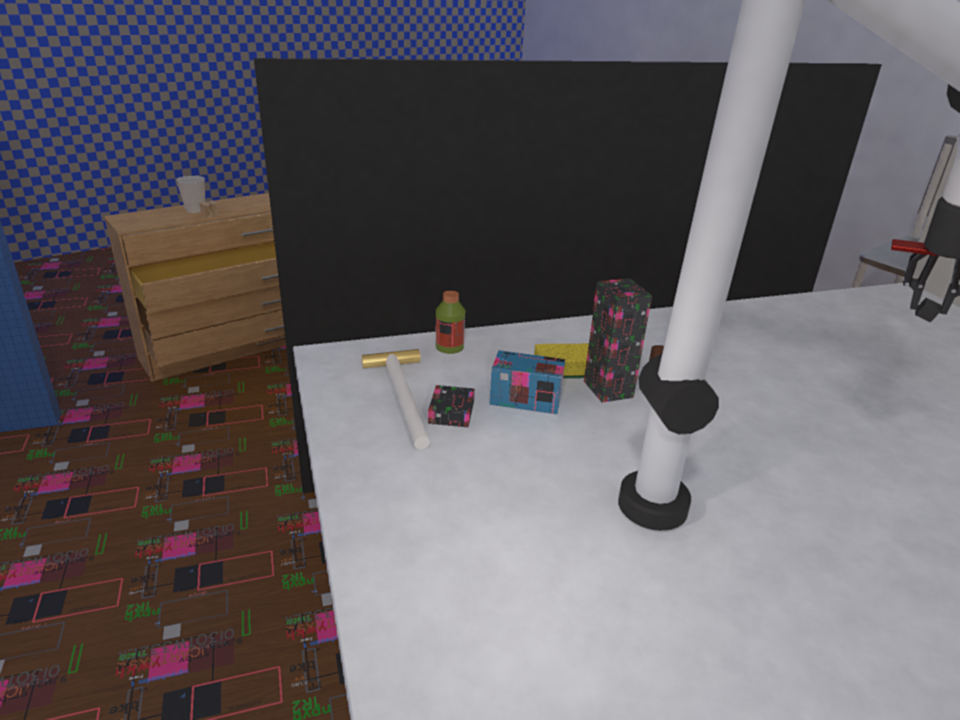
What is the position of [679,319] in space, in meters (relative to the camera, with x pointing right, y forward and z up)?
(0.241, 0.830, 0.049)

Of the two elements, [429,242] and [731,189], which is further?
[429,242]

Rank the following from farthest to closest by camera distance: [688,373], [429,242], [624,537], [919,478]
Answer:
[429,242], [919,478], [624,537], [688,373]

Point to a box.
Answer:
[616,339]

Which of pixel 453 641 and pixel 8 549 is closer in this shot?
pixel 453 641

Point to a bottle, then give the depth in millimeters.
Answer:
(450, 324), 1339 millimeters

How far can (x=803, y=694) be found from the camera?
74.5cm

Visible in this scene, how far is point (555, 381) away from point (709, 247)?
0.445 m

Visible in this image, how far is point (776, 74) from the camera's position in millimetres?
684

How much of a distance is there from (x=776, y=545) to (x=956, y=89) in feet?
1.951

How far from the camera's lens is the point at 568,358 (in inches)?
50.98

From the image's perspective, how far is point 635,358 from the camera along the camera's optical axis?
3.969 ft

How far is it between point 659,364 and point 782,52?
0.386 m

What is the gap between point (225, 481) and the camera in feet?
6.489

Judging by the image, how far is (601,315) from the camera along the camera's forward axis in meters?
1.196

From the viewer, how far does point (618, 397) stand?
1242 millimetres

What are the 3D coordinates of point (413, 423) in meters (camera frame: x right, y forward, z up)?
(-0.108, 1.116, -0.103)

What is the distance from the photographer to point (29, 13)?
9.641 feet

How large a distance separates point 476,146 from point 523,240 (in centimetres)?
27.6
